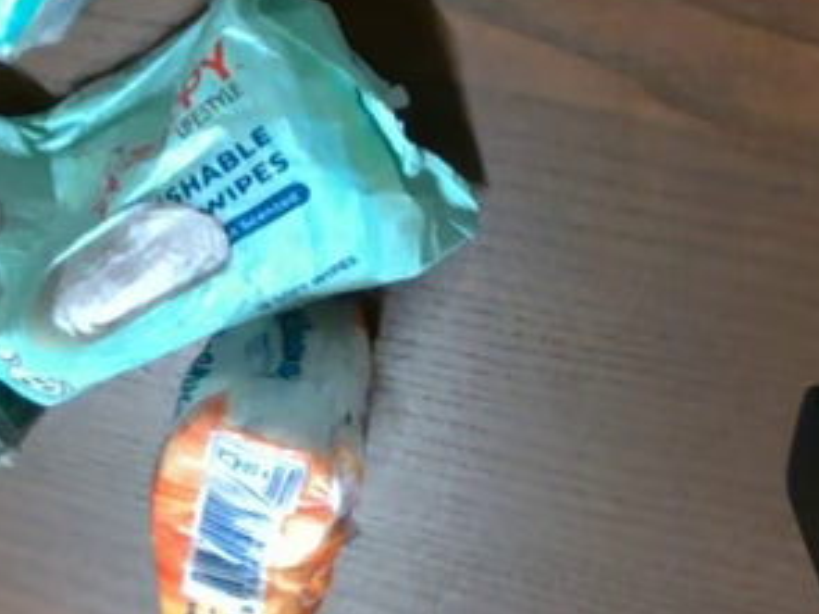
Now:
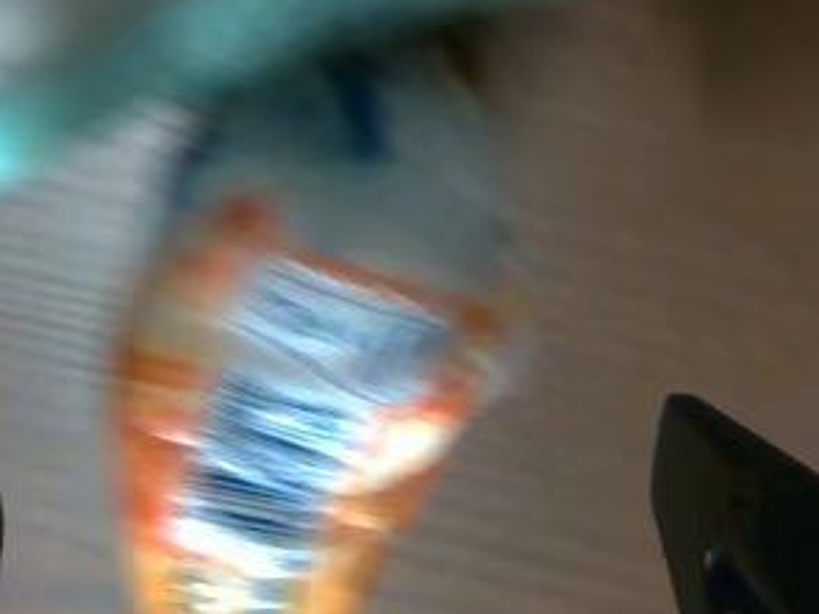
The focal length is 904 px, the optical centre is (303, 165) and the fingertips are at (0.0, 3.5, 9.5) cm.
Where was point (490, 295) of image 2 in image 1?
[332, 456]
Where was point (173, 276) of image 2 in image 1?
[179, 439]
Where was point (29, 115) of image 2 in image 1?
[109, 350]
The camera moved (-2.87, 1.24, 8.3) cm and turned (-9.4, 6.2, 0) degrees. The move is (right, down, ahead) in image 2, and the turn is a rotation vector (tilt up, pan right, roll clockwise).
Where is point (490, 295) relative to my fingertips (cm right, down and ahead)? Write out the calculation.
Match in image 1: (332, 456)
Lens distortion: small
With the camera's turn undone = (332, 456) rotated by (9.4, -6.2, 0) degrees = (235, 300)
Shift in x = 235 - 490 = -255 px
Pixels from centre = 235 - 303 = -68 px
Depth = (focal length * move right - pixels from centre * move ahead) / shift = (904 * (-2.87) - (-68) * 8.3) / (-255) = (-2594.48 - (-564.4)) / (-255) = -2030.08 / (-255) = 8.0 cm
Right of the camera = (x - centre x) * depth / focal length = (490 - 303) * 8.0 / 904 = 1.7 cm
Down from the camera = (y - centre y) * depth / focal length = (295 - 165) * 8.0 / 904 = 1.2 cm
Offset = (right, down, depth) - fingertips = (1.7, 1.2, 8.0) - (0.0, 3.5, 9.5) = (1.7, -2.3, -1.5) cm
Between the fingers? no
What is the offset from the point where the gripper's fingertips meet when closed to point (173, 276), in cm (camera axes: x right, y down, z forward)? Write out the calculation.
Match in image 1: (179, 439)
Lens distortion: small
With the camera's turn undone = (179, 439) rotated by (9.4, -6.2, 0) degrees = (83, 287)
Shift in x = 83 - 173 = -90 px
Pixels from centre = 83 - 303 = -220 px
Depth = (focal length * move right - pixels from centre * move ahead) / shift = (904 * (-2.87) - (-220) * 8.3) / (-90) = (-2594.48 - (-1826)) / (-90) = -768.48 / (-90) = 8.5 cm
Right of the camera = (x - centre x) * depth / focal length = (173 - 303) * 8.5 / 904 = -1.2 cm
Down from the camera = (y - centre y) * depth / focal length = (276 - 165) * 8.5 / 904 = 1.0 cm
Offset = (right, down, depth) - fingertips = (-1.2, 1.0, 8.5) - (0.0, 3.5, 9.5) = (-1.2, -2.5, -1.0) cm
Between the fingers? no
